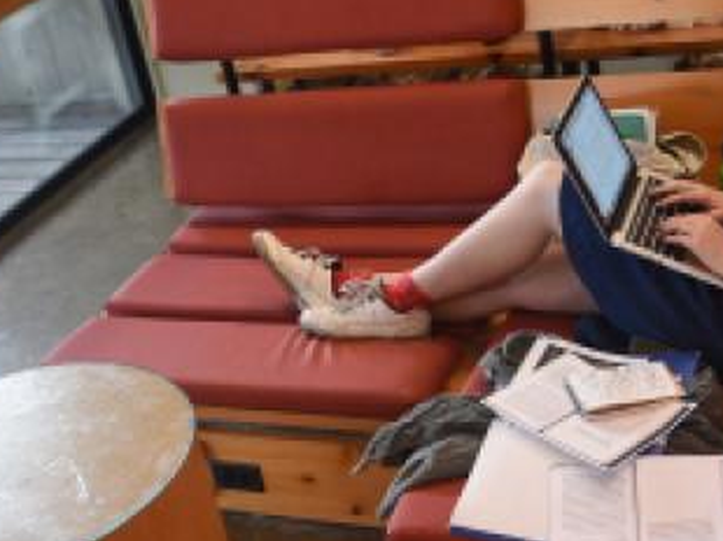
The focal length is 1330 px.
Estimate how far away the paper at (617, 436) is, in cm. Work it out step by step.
Opposite edges: (539, 435), (694, 408)
Real size ≈ 23.8 cm
Apparent size = √((694 − 539)² + (435 − 408)²) = 157 px
Distance = focal length × real size ÷ apparent size = 1330 × 23.8 ÷ 157 = 201.6 cm
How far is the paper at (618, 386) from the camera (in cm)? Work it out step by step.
Opposite edges: (571, 393), (675, 376)
Real size ≈ 16.5 cm
Apparent size = √((675 − 571)² + (393 − 376)²) = 105 px
Distance = focal length × real size ÷ apparent size = 1330 × 16.5 ÷ 105 = 209.0 cm
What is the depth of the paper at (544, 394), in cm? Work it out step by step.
Opposite edges: (499, 417), (591, 366)
Real size ≈ 16.8 cm
Apparent size = √((591 − 499)² + (417 − 366)²) = 105 px
Distance = focal length × real size ÷ apparent size = 1330 × 16.8 ÷ 105 = 212.8 cm
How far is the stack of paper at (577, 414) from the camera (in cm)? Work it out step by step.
Opposite edges: (484, 403), (695, 403)
Real size ≈ 32.5 cm
Apparent size = 695 − 484 = 211 px
Distance = focal length × real size ÷ apparent size = 1330 × 32.5 ÷ 211 = 204.9 cm
